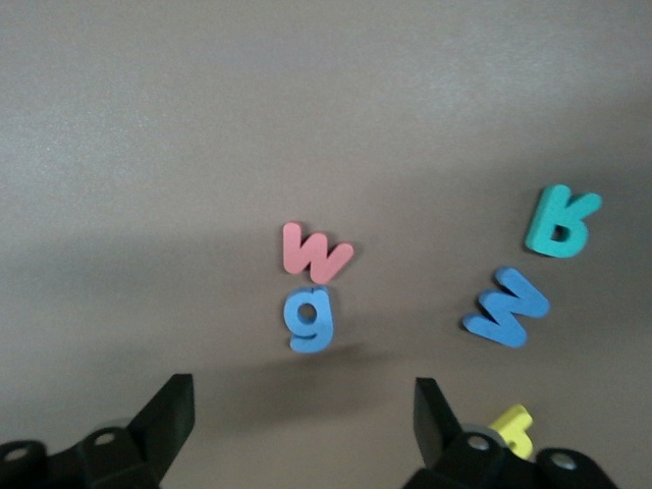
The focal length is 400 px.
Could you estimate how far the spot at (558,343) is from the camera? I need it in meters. 0.214 m
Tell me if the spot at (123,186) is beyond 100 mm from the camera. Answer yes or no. yes
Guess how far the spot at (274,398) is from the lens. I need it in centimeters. 21.6 cm
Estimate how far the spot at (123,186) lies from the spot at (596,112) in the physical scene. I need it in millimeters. 233 mm
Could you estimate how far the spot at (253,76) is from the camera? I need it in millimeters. 184 mm
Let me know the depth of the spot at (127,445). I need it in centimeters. 10.3 cm
